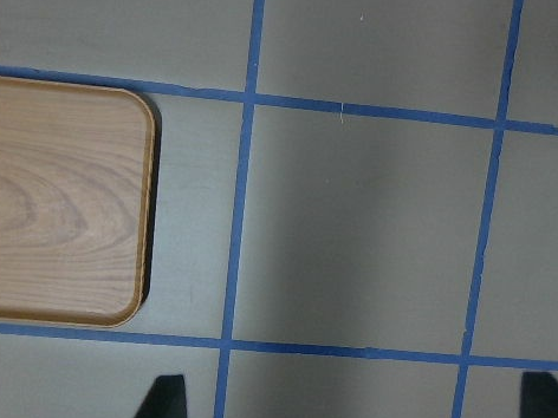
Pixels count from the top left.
**At what distance from the camera does the point at (166,330) appear?
A. 10 in
B. 2 in
C. 21 in
D. 5 in**
C

**If you stretched a string from the point at (214,176) straight to the point at (106,147), how long would it be?
A. 7 in
B. 4 in
C. 1 in
D. 2 in**
B

**What depth does the camera see the point at (214,176) at?
A. 44 in
B. 204 in
C. 95 in
D. 20 in**
D

**Are the camera and the point at (106,147) separated by more than 48 in?
A. No
B. Yes**
A

**At what distance from the camera does the point at (146,181) appear?
A. 37 in
B. 20 in
C. 127 in
D. 69 in**
B

**distance from the point at (146,181) to the point at (166,330)?
A. 6 in
B. 27 in
C. 12 in
D. 58 in**
A

**Tell me the distance from the viewpoint to the point at (390,338).
A. 15 in
B. 22 in**
B

